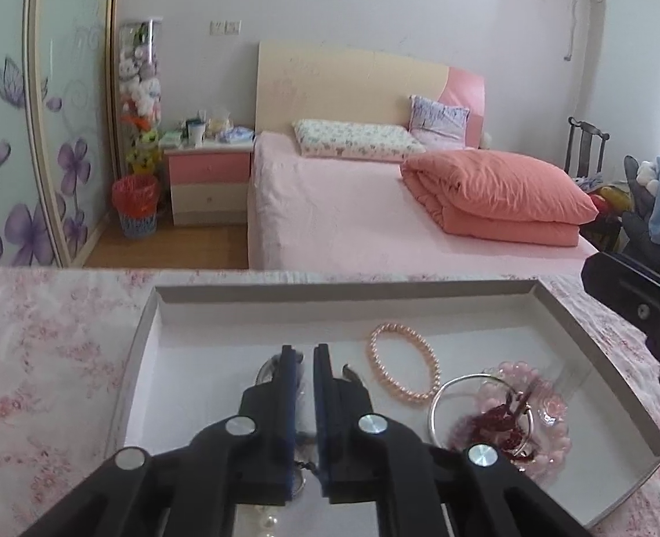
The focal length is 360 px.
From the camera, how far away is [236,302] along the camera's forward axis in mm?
239

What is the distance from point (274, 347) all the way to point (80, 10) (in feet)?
6.147

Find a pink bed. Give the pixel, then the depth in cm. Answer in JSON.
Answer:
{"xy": [351, 216], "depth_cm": 115.8}

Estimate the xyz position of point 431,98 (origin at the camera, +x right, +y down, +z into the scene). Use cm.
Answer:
(65.1, -105.6, 199.0)

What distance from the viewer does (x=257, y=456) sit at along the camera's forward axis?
0.070m

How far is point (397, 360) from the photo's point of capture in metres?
0.234

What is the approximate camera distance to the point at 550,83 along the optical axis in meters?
2.125

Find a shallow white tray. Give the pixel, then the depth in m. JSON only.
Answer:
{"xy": [345, 292], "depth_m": 0.255}

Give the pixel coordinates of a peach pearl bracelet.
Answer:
(403, 363)

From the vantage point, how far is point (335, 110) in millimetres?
1932

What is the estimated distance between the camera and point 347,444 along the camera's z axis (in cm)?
7.5

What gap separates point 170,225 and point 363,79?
4.551ft

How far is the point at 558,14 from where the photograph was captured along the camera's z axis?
5.899 feet

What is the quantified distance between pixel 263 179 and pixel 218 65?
0.924 m

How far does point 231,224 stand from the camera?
189.3 cm

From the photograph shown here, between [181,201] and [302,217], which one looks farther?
[181,201]

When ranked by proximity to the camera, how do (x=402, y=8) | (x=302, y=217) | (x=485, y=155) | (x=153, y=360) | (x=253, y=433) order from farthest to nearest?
(x=402, y=8), (x=485, y=155), (x=302, y=217), (x=153, y=360), (x=253, y=433)

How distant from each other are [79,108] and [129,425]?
1783 millimetres

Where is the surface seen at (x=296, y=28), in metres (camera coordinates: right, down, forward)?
(-0.165, -1.369, 1.693)

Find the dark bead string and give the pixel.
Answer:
(269, 373)

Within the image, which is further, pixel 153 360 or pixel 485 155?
pixel 485 155

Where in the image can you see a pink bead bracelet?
[545,415]

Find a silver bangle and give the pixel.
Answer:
(439, 403)
